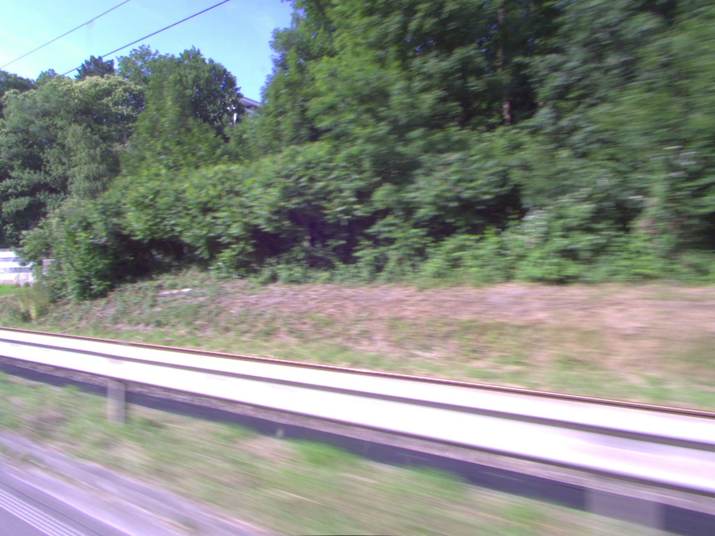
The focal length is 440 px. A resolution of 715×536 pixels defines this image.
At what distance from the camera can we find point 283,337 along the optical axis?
13402mm

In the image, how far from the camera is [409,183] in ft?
48.4

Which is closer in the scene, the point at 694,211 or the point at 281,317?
the point at 694,211

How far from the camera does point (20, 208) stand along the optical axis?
5702 centimetres

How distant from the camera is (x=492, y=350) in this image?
411 inches

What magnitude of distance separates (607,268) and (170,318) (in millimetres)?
14570

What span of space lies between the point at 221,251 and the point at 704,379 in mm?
15946

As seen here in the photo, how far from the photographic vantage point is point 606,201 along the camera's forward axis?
1227cm

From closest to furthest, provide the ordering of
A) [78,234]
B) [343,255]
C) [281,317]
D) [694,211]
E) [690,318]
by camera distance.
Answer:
[690,318] → [694,211] → [281,317] → [343,255] → [78,234]

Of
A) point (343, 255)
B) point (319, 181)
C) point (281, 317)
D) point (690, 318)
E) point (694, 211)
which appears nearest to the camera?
point (690, 318)

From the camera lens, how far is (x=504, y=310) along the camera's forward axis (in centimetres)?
1142

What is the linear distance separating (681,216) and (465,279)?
541cm

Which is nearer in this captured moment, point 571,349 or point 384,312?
point 571,349

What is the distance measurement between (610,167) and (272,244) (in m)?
13.5

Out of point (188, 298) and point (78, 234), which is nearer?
point (188, 298)

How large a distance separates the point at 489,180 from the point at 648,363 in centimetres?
664

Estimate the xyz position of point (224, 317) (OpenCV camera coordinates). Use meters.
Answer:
(-4.69, 1.68, 15.31)

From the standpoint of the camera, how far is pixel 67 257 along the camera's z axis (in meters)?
20.2

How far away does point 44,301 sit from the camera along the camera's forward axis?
813 inches

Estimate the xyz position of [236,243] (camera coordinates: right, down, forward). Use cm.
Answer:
(-492, -94, 1761)

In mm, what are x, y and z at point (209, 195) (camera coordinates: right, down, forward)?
(-5727, -2670, 16834)

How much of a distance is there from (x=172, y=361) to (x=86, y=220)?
592 inches

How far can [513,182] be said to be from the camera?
14303 millimetres
